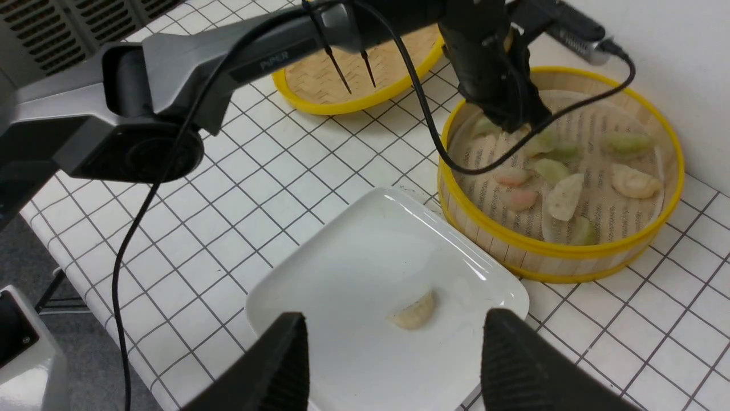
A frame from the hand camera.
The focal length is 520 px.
> The plate near 353,257 vs the lid near 339,88: is the first one nearer the camera?
Yes.
> Estimate the camera's range to the basket near 570,251. Report lengths in mm. Tell me briefly.
Around 515 millimetres.
> Find the distance between the lid near 339,88 and the basket near 570,251. Report lengths in mm. Tell me briefly.
Roughly 379 millimetres in a straight line.
> Can you tell me whether the spot at pixel 309,198 or the cream dumpling near 413,311 is closer to the camera? Answer in a sentence.
The cream dumpling near 413,311 is nearer.
> Where along the depth axis is the spot at pixel 149,172, counting from the camera, in mm? Tell me briefly.
Roughly 379 millimetres.
> Range to the spot at pixel 60,177, in mm? Tell me briefly.
About 696 millimetres.
